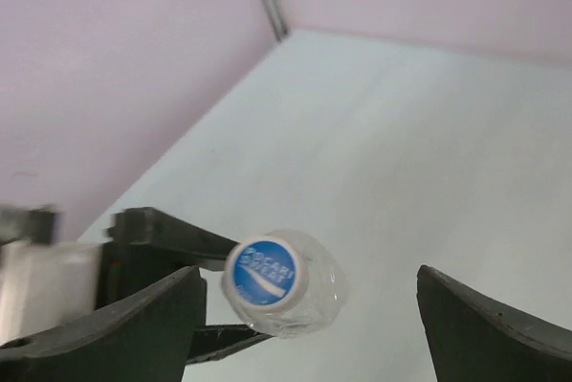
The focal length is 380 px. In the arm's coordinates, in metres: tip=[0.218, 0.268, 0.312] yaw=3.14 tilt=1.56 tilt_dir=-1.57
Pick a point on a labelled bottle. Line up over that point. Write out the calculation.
Labelled bottle: pixel (285, 286)
Where the gripper would land: (307, 274)
Offset right in the picture ≈ -0.008 m
Offset up in the picture ≈ -0.007 m
Picture right, in the arm's axes = (cos(yaw), sin(yaw)) = (cos(3.14), sin(3.14)) = (-1.000, 0.002)
Picture up, in the arm's axes = (-sin(yaw), cos(yaw)) = (-0.002, -1.000)
Move = offset right * picture right + offset up * picture up = -0.008 * (-1.000, 0.002) + (-0.007) * (-0.002, -1.000) = (0.008, 0.007) m
New position = tip + move = (0.218, 0.268) + (0.008, 0.007) = (0.226, 0.275) m
Distance to move = sqrt(0.008^2 + 0.007^2) = 0.011 m
Lined up already (within 0.02 m)? 0.011 < 0.02, so yes
